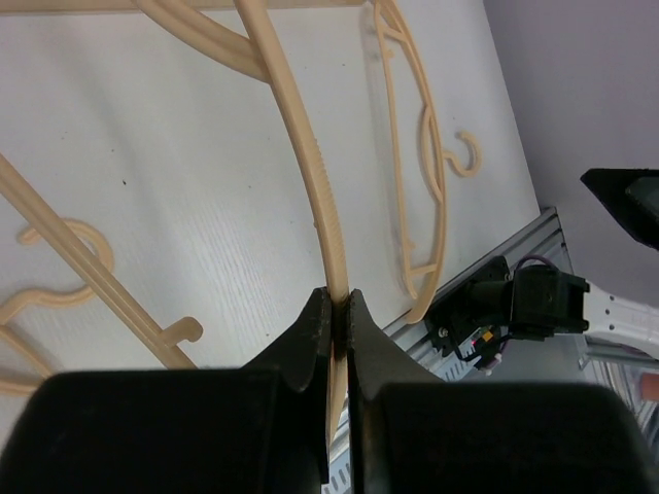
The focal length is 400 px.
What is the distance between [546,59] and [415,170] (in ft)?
1.161

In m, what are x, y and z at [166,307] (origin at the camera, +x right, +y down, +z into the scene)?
(-0.143, 0.051, 0.341)

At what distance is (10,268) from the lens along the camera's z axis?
0.281m

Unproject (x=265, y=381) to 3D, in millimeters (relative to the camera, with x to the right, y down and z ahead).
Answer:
(-6, 12, 37)

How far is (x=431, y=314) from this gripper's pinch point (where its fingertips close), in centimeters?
39.9

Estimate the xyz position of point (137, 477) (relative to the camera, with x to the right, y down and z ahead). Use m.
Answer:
(-0.014, 0.017, 0.029)

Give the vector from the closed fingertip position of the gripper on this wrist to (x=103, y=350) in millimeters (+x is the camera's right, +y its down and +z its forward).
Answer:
(-182, 61, 162)

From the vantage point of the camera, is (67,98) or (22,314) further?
(67,98)

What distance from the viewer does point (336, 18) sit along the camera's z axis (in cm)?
47.3

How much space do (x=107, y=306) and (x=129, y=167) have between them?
0.375 ft

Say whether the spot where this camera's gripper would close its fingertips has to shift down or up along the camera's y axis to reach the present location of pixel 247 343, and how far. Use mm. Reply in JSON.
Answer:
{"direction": "down", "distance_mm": 71}

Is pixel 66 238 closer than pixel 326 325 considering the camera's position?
No

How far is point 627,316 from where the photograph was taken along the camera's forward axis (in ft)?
1.582

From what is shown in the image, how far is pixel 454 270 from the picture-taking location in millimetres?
568

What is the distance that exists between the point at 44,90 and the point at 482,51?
0.610 metres

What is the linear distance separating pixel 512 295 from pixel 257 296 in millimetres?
311

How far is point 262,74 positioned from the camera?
0.368ft

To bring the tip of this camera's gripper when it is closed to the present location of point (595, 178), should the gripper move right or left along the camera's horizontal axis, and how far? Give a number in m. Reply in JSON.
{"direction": "right", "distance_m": 0.222}

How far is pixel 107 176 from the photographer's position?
0.321 meters

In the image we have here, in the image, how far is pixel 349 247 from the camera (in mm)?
461

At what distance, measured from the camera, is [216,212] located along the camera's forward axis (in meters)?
0.373

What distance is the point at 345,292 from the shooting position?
133mm

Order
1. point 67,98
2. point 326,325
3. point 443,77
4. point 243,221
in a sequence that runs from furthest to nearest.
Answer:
point 443,77
point 243,221
point 67,98
point 326,325

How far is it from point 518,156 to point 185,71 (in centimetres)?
55.5

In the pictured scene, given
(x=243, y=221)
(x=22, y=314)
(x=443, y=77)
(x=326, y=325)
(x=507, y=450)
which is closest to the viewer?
(x=507, y=450)

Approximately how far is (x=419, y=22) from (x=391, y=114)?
0.601 feet

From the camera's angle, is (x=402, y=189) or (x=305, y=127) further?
(x=402, y=189)
